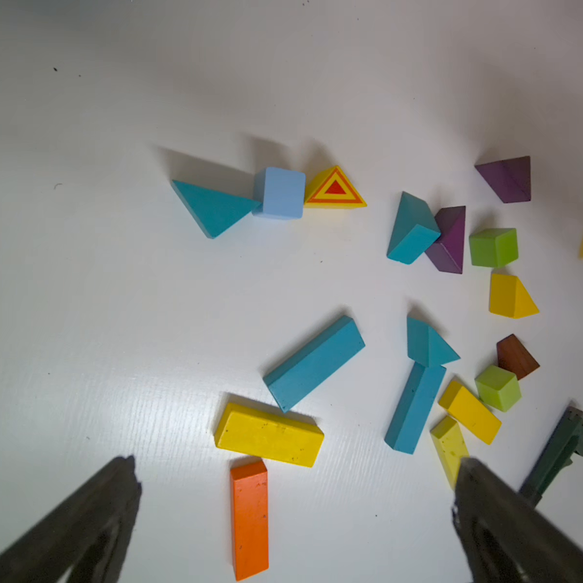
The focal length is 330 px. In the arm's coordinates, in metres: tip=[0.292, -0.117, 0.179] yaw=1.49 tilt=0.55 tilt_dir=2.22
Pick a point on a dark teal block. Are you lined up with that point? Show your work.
Dark teal block: pixel (337, 343)
Spot straight below the gripper: (205, 337)
Gap right in the image ≈ 0.106 m
Gap up in the image ≈ -0.012 m
Image right, in the arm's axes = (cos(yaw), sin(yaw)) = (cos(1.49), sin(1.49)) = (0.081, 0.997)
Image up, in the arm's axes = (-sin(yaw), cos(yaw)) = (-0.997, 0.081)
Move = gap right * image right + gap up * image up = 0.106 * (0.081, 0.997) + (-0.012) * (-0.997, 0.081) = (0.021, 0.105) m
New position = tip + move = (0.292, -0.117) + (0.021, 0.105) = (0.313, -0.012) m
Distance to move = sqrt(0.021^2 + 0.105^2) = 0.107 m
Lined up (within 0.02 m)? 0.107 >= 0.02, so no
